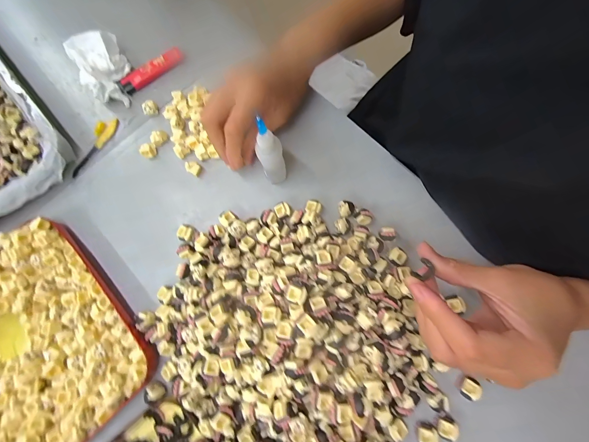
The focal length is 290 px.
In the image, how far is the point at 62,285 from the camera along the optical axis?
0.277m

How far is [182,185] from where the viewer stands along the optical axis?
310 mm

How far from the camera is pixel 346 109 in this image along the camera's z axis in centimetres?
73.6

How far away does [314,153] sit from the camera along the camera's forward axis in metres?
0.307

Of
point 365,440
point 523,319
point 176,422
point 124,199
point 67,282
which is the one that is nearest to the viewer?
point 523,319

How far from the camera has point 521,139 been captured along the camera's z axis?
213mm

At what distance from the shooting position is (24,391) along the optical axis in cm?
25.3

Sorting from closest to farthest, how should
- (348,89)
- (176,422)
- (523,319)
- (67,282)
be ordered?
(523,319) → (176,422) → (67,282) → (348,89)

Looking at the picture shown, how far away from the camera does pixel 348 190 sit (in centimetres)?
29.8

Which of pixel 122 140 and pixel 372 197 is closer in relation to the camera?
pixel 372 197

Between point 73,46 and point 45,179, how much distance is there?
0.523 ft

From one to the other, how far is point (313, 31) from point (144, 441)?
414 millimetres

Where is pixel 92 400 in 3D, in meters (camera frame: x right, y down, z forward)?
(-0.171, 0.152, 0.246)

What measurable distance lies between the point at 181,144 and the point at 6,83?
8.34 inches

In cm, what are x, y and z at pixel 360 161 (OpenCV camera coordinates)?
(6.8, -6.2, 30.1)

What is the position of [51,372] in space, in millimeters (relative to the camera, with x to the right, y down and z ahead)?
(-211, 131, 253)

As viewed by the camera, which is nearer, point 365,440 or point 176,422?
point 365,440

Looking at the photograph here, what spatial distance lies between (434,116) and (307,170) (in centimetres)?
12.5

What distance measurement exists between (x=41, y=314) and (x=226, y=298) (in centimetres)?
18.0

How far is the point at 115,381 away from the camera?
245mm

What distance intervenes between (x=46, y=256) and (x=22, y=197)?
69 mm

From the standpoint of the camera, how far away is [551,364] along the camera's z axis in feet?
0.516

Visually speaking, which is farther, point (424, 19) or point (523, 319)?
point (424, 19)
